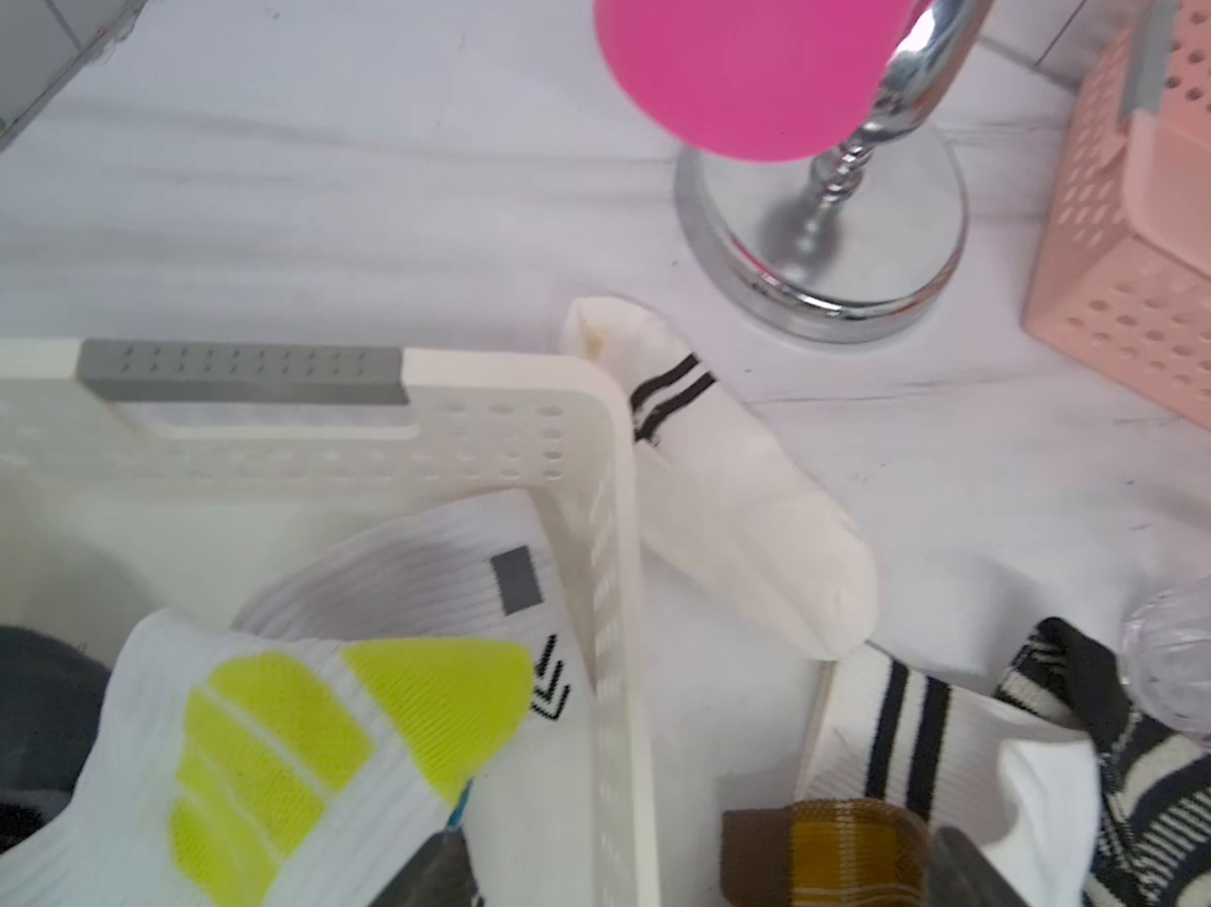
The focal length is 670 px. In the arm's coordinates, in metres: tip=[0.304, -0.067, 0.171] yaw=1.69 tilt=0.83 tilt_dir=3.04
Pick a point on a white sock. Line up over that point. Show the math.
White sock: at (743, 519)
Going straight down, the gripper lands at: (572, 780)
Error right in the image ≈ 0.064 m
Error up in the image ≈ 0.090 m
Image right, in the arm's axes = (cos(yaw), sin(yaw)) = (cos(1.69), sin(1.69)) = (-0.119, 0.993)
Image up, in the arm's axes = (-sin(yaw), cos(yaw)) = (-0.993, -0.119)
Move = error right * image right + error up * image up = 0.064 * (-0.119, 0.993) + 0.090 * (-0.993, -0.119) = (-0.097, 0.053) m
New position = tip + move = (0.304, -0.067) + (-0.097, 0.053) = (0.207, -0.014) m
Length of the move = sqrt((-0.097)^2 + 0.053^2) = 0.111 m
Already lined up (within 0.02 m)? 0.111 >= 0.02, so no
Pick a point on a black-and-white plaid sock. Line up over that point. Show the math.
Black-and-white plaid sock: at (1179, 904)
Going straight down, the gripper lands at: (572, 780)
Error right in the image ≈ 0.218 m
Error up in the image ≈ -0.041 m
Image right, in the arm's axes = (cos(yaw), sin(yaw)) = (cos(1.69), sin(1.69)) = (-0.119, 0.993)
Image up, in the arm's axes = (-sin(yaw), cos(yaw)) = (-0.993, -0.119)
Move = error right * image right + error up * image up = 0.218 * (-0.119, 0.993) + (-0.041) * (-0.993, -0.119) = (0.015, 0.221) m
New position = tip + move = (0.304, -0.067) + (0.015, 0.221) = (0.319, 0.154) m
Length of the move = sqrt(0.015^2 + 0.221^2) = 0.222 m
Already lined up (within 0.02 m)? 0.222 >= 0.02, so no
